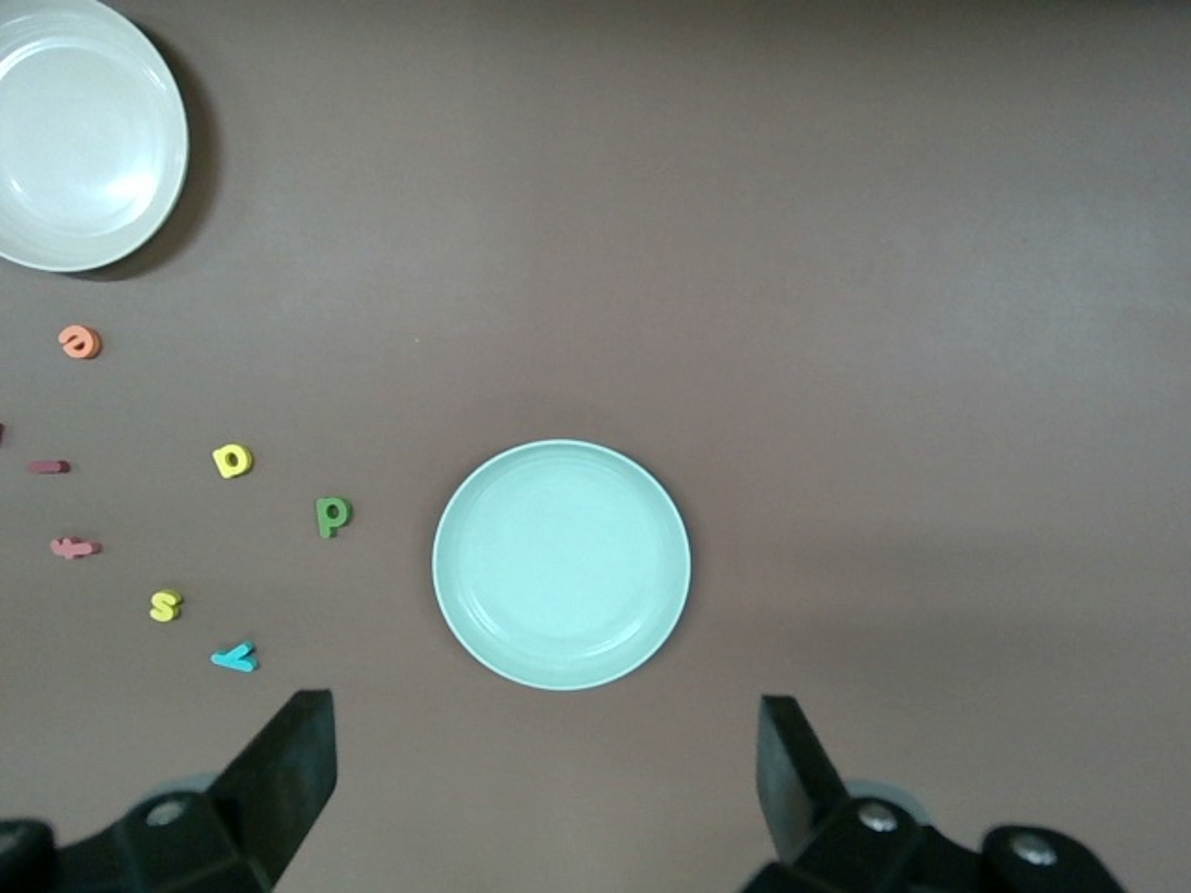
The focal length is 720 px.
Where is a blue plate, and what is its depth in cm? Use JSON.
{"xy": [561, 544], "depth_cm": 57.2}
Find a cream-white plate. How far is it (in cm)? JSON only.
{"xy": [93, 116], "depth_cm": 54.8}
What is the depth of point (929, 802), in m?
0.593
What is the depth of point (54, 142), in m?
0.551
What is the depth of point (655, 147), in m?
0.542
